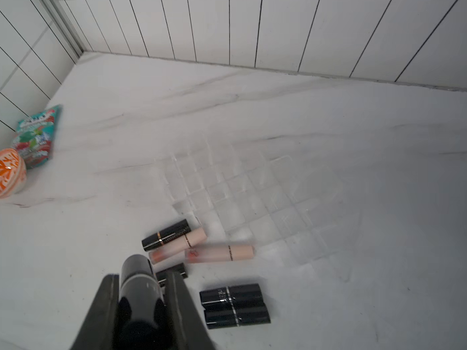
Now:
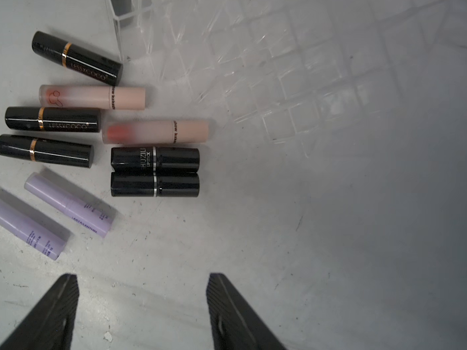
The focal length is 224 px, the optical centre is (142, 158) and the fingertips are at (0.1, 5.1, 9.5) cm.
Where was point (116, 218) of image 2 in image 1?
[217, 349]
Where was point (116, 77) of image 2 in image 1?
[187, 228]
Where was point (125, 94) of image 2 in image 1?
[193, 235]
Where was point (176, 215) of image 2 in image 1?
[261, 341]
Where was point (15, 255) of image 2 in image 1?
out of view
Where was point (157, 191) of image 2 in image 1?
[238, 320]
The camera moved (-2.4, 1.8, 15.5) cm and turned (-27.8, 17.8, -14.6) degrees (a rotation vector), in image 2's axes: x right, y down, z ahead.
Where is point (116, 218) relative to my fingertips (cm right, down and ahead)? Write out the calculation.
Match in image 1: (217, 349)
Lens distortion: small, but non-square pixels can throw off triangulation
Estimated depth ≈ 20.8 cm
Right of the camera ≈ -2.5 cm
Down from the camera ≈ 5.2 cm
Offset = (right, down, depth) − fingertips = (-2.5, 5.2, 20.8) − (0.1, 5.1, 9.5) = (-2.6, 0.1, 11.3) cm
Between the fingers? no
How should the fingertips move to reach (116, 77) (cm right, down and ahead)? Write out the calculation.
Match in image 1: (187, 228)
Lens distortion: small, but non-square pixels can throw off triangulation
Estimated depth ≈ 19.7 cm
Right of the camera ≈ -2.2 cm
Down from the camera ≈ -6.7 cm
Offset = (right, down, depth) − fingertips = (-2.2, -6.7, 19.7) − (0.1, 5.1, 9.5) = (-2.3, -11.8, 10.2) cm
Between the fingers? no
